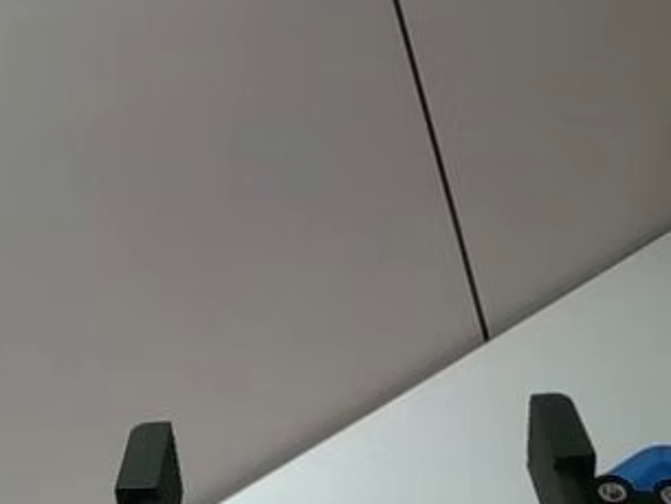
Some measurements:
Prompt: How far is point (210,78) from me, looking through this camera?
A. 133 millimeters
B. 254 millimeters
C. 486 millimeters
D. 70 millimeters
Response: C

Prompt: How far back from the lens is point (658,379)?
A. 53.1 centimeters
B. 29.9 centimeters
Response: A

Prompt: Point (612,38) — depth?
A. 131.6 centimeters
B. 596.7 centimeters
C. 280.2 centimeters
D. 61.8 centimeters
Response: D

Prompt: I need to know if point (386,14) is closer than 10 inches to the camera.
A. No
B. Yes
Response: A

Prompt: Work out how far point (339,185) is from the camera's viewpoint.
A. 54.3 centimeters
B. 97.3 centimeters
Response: A

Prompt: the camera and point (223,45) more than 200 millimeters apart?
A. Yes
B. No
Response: A

